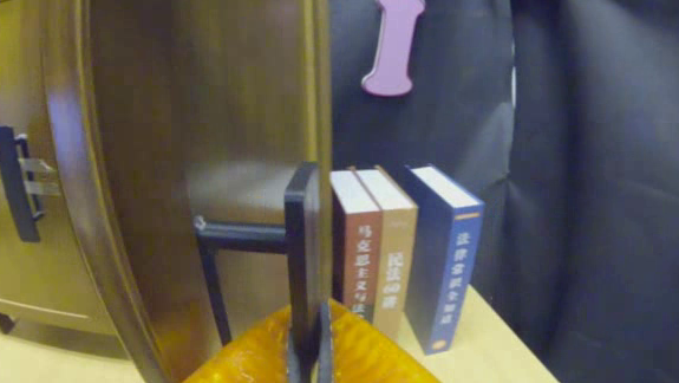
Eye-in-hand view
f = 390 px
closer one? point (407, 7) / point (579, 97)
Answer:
Point (579, 97)
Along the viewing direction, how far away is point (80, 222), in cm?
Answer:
8.4 cm
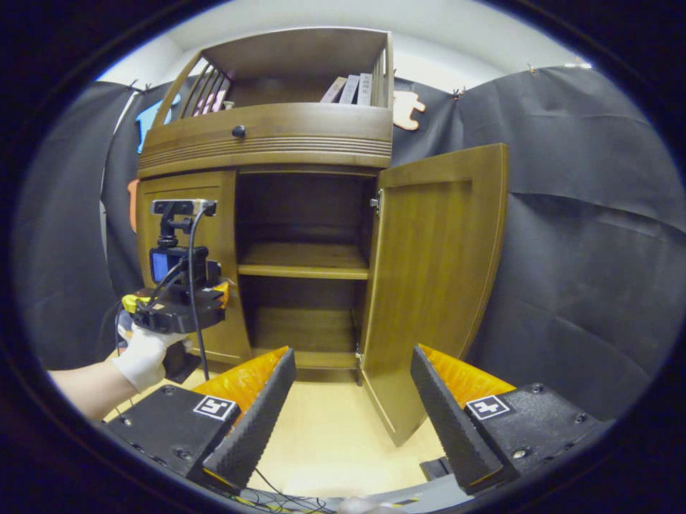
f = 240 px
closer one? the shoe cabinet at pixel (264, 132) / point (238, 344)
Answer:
The shoe cabinet at pixel (264, 132)
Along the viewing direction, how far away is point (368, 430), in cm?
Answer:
38.4 cm
